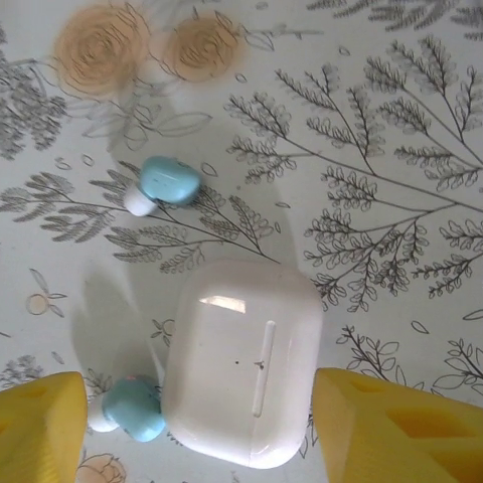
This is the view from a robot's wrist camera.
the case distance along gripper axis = 2 centimeters
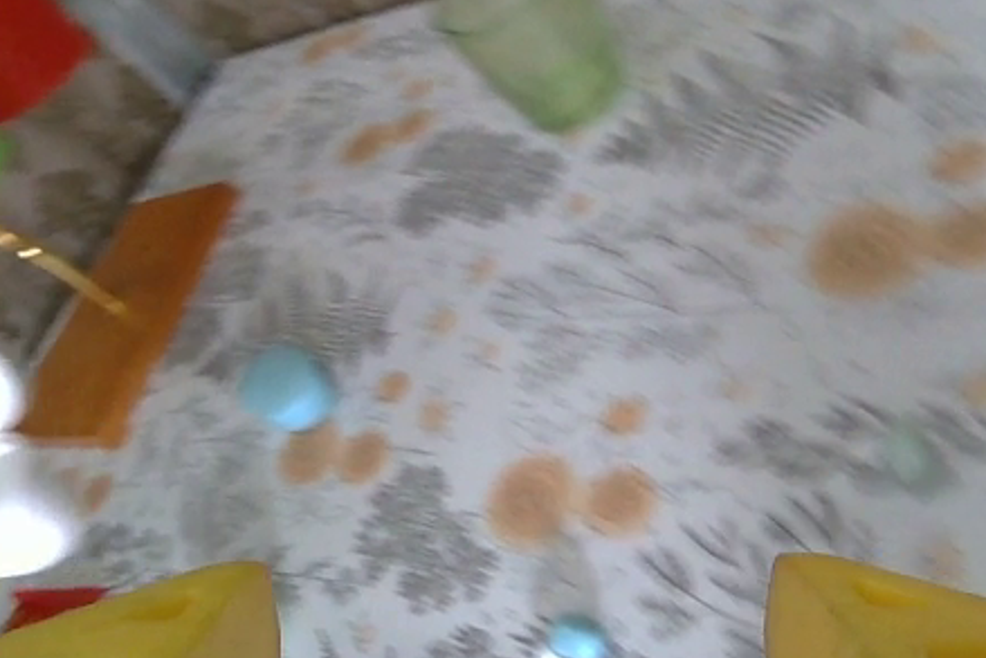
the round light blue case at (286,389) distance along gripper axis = 32 centimeters
